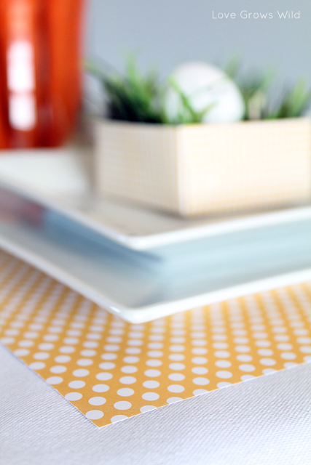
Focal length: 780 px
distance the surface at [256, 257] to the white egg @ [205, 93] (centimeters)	11.5
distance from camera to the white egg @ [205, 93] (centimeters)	50.6
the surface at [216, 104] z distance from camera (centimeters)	50.7
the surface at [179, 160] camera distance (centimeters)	49.4
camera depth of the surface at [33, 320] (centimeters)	44.4
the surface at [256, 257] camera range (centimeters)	46.8
